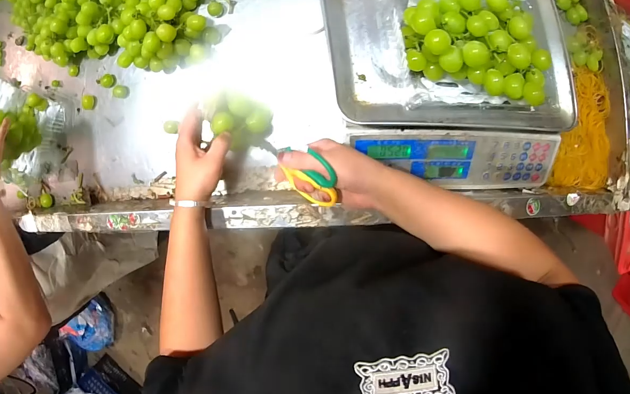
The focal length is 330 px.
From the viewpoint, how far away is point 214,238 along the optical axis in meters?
1.418

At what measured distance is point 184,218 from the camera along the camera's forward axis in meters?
0.359

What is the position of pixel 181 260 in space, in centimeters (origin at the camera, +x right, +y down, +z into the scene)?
(-15.1, 7.2, 34.8)

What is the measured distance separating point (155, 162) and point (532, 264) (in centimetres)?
53.2

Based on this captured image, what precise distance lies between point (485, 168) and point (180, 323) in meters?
0.433

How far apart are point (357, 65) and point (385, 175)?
0.130 metres

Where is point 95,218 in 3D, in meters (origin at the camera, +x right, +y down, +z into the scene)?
(-0.336, 0.031, 0.424)

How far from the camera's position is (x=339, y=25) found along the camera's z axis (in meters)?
0.337

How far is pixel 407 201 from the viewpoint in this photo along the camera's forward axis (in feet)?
1.023

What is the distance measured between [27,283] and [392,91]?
0.515 metres

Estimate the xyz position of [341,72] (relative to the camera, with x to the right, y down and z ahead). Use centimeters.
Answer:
(3.2, -13.6, 34.3)

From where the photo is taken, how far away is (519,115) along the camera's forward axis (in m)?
0.323

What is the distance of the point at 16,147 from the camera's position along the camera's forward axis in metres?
0.357

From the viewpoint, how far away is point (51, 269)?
46.9cm

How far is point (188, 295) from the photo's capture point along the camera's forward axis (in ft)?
1.116

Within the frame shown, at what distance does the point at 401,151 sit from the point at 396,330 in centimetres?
25.4

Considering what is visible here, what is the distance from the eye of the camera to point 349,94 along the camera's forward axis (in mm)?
348
